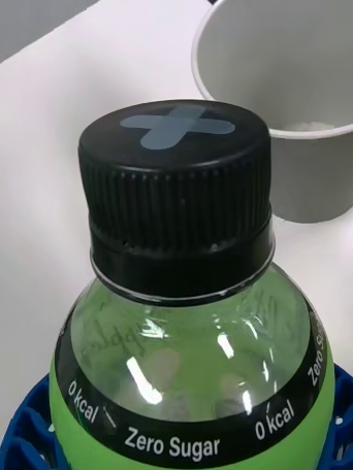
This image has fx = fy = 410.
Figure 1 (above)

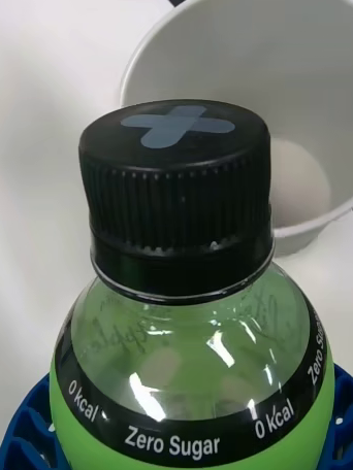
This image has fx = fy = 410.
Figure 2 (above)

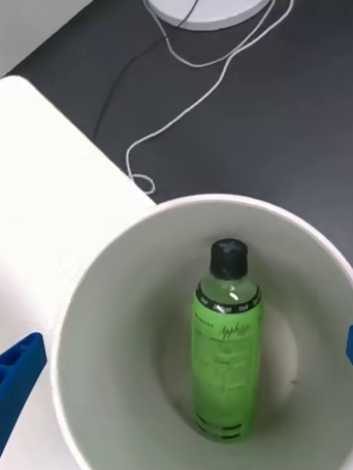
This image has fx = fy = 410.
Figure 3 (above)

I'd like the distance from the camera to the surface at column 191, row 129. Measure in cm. 143.0 centimetres
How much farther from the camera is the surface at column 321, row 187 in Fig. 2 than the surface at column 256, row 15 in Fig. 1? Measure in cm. 6.3 centimetres
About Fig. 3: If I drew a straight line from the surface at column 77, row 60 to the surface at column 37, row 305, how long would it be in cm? 139.2 centimetres
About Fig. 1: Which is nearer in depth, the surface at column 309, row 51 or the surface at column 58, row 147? the surface at column 309, row 51
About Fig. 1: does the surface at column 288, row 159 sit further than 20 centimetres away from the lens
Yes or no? yes
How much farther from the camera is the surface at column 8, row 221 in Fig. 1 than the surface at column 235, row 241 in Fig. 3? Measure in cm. 31.7 centimetres
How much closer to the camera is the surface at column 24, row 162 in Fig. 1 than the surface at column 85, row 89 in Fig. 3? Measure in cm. 89.4 centimetres
